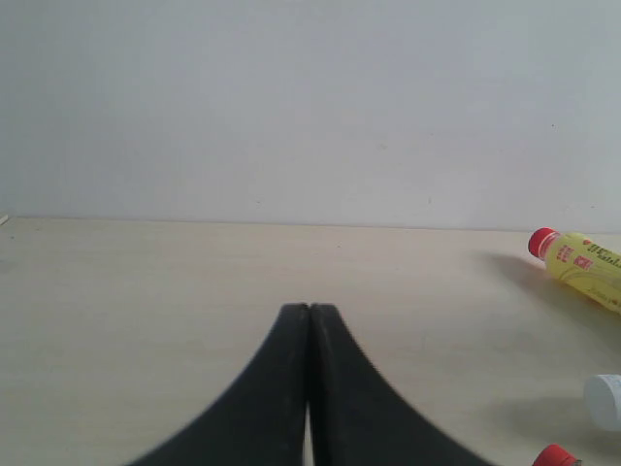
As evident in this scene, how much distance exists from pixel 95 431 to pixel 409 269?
0.39 metres

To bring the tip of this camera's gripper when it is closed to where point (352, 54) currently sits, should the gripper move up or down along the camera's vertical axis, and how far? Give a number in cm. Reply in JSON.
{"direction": "up", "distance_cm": 23.1}

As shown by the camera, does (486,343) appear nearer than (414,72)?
Yes

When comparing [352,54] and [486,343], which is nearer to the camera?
[486,343]

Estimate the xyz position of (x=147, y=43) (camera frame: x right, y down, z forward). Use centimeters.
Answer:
(-19.7, -20.6, 59.0)

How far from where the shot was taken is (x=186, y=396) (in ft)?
1.28

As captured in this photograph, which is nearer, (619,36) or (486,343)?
(486,343)

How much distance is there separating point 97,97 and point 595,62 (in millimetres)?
648

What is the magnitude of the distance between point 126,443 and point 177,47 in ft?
1.46

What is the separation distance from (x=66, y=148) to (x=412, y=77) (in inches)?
18.45

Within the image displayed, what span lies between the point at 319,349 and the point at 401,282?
0.50 metres

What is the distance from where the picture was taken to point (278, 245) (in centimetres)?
65.2

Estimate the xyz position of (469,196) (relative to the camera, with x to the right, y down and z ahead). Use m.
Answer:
(0.238, -0.022, 0.712)

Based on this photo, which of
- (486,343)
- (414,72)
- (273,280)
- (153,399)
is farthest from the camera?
(414,72)

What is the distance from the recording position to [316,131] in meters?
0.65

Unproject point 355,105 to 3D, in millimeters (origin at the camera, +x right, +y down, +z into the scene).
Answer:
(63, -142, 639)

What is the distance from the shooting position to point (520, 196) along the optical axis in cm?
71.7

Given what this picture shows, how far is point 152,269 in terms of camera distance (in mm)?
575

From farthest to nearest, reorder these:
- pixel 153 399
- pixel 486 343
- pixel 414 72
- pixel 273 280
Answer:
pixel 414 72
pixel 273 280
pixel 486 343
pixel 153 399

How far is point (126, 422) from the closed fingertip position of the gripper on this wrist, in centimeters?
30.9

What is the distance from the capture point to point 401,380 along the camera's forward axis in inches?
16.61

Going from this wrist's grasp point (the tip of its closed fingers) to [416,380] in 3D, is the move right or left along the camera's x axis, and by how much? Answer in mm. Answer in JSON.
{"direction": "right", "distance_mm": 94}

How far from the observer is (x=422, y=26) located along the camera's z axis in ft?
1.96

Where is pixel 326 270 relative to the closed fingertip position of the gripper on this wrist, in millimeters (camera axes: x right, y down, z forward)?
(21, 41, 475)

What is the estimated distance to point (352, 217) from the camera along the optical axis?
716 mm

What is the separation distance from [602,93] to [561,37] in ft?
0.34

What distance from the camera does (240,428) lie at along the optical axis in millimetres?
66
